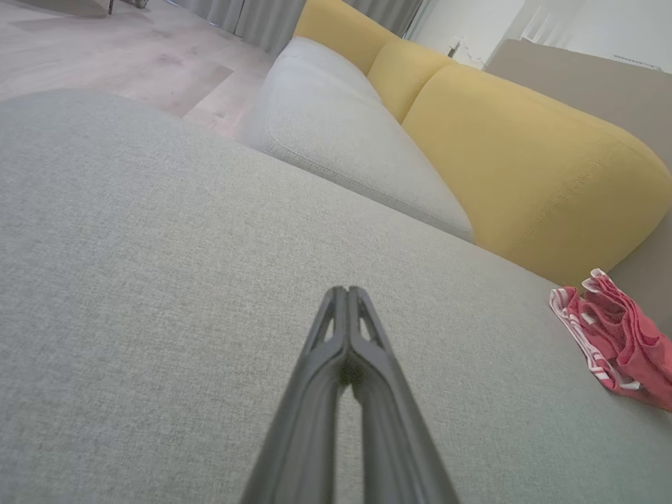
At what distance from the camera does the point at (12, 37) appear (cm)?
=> About 120.7 centimetres
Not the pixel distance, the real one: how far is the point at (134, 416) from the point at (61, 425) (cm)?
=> About 2.9 centimetres
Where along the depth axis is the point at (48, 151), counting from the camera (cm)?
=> About 27.8 centimetres
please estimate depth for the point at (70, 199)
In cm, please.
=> About 24.5 centimetres
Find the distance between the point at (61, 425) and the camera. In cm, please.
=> About 14.8 centimetres
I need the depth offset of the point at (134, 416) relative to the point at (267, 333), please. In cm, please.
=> About -6.5 centimetres
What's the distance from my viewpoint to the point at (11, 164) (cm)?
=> About 24.9 centimetres
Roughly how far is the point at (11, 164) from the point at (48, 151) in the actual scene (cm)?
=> About 3.4 centimetres
